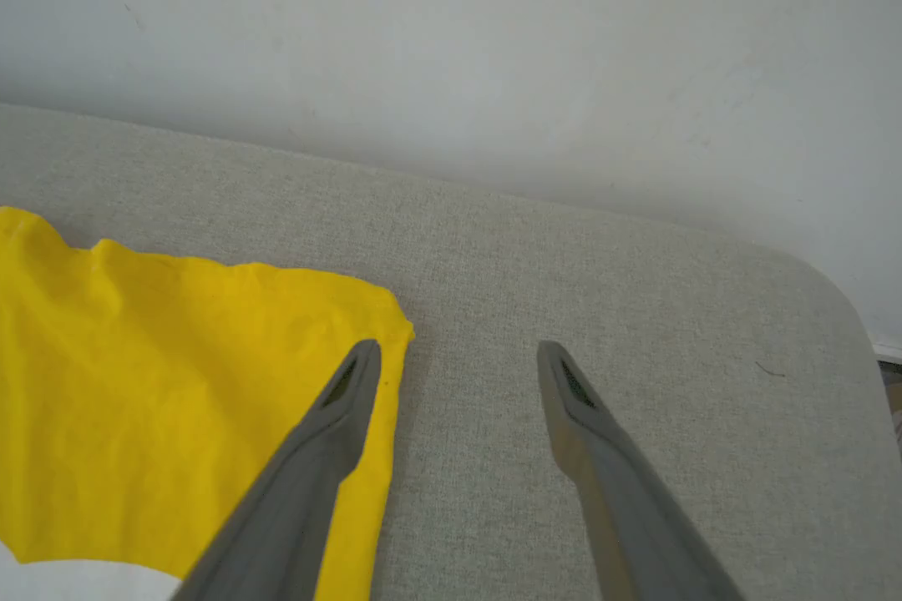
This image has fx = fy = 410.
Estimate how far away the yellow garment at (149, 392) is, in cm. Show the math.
True size ≈ 13.9 cm
Edge pixels: (123, 561), (171, 257)
Size in the image = √((171 − 123)² + (561 − 257)²) = 308 px
Distance from the camera = focal length × true size / size in the image = 410 × 13.9 / 308 = 18.5 cm
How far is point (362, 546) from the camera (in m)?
0.169
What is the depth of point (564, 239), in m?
0.264
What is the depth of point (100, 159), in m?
0.248
